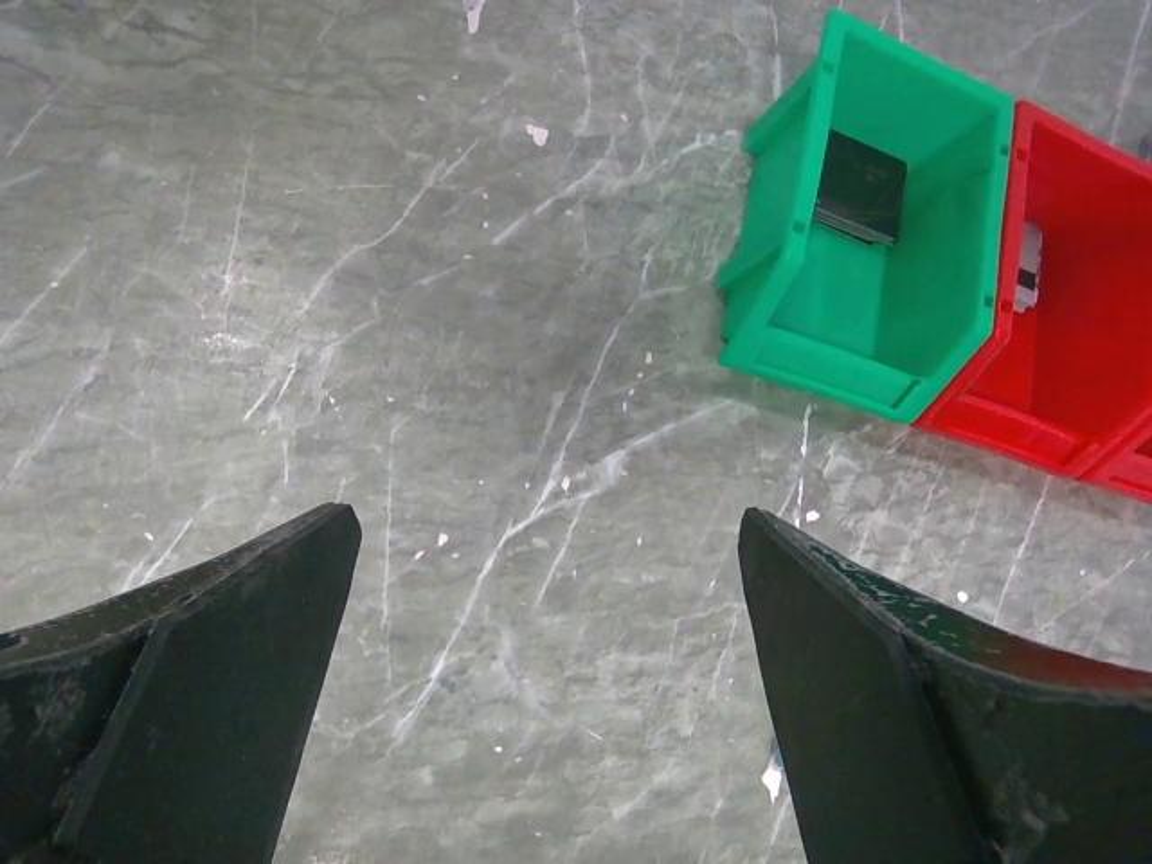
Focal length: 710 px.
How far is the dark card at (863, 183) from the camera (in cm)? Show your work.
Physical span ≈ 5.7 cm
Edges: (853, 237), (870, 147)
Span in pixels = √((870 - 853)² + (237 - 147)²) = 92 px
Distance from the camera = focal length × physical span / span in pixels = 710 × 5.7 / 92 = 44.0 cm
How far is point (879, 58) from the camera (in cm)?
36.1
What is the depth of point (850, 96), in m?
0.390
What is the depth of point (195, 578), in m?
0.103
